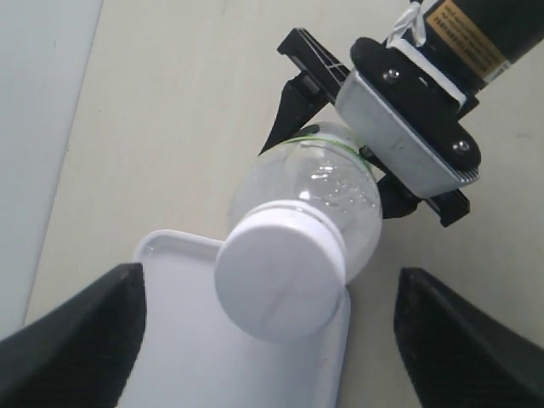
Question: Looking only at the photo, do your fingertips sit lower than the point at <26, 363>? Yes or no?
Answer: No.

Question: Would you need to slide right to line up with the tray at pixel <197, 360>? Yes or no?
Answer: No.

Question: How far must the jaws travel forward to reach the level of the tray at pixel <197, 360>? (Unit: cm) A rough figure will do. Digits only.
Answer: 18

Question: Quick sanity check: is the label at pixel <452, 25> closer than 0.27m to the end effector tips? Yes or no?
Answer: Yes.

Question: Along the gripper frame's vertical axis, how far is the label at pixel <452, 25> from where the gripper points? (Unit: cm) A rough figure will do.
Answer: up 7

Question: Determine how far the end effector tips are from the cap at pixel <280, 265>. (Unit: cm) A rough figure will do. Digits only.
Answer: 1

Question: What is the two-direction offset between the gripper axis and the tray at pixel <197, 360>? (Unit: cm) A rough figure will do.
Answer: left 6 and down 19

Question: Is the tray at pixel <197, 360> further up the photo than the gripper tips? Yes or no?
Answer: No.

